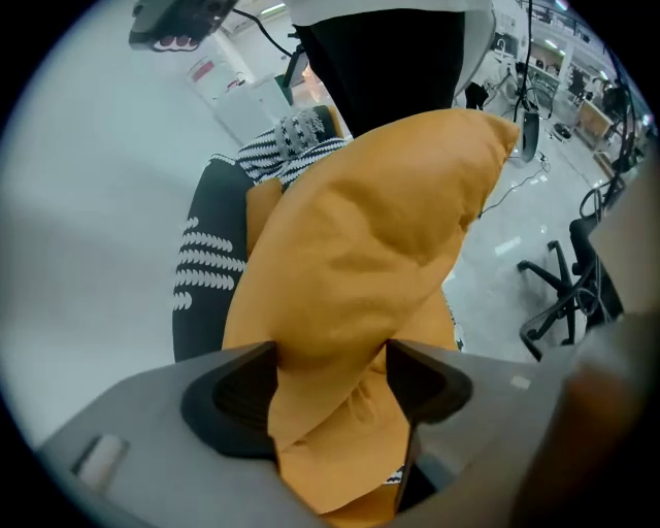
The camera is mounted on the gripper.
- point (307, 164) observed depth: 67.0 centimeters.
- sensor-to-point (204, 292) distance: 34.8 centimeters.
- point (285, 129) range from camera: 60.0 centimeters.
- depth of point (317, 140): 67.0 centimeters.
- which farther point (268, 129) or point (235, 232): Point (268, 129).
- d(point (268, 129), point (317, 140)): 26.7 centimeters.
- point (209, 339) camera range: 30.8 centimeters.
